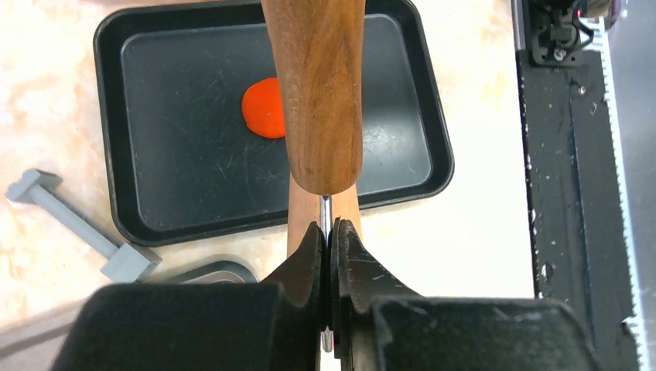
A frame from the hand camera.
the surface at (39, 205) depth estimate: 31.8 cm.
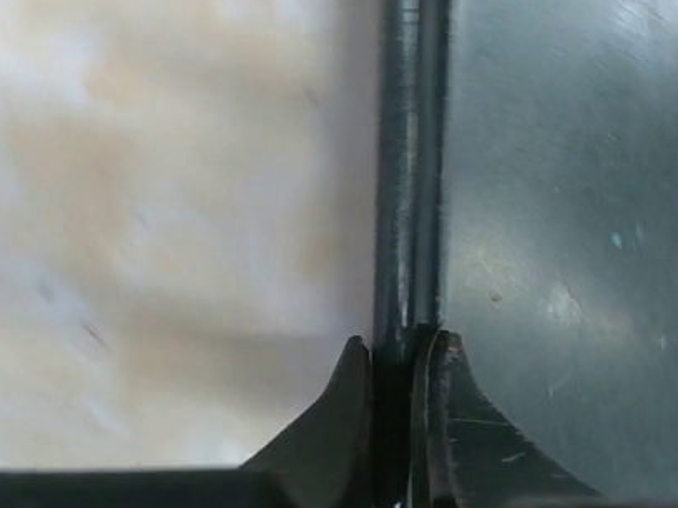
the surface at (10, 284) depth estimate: 14.9 cm.
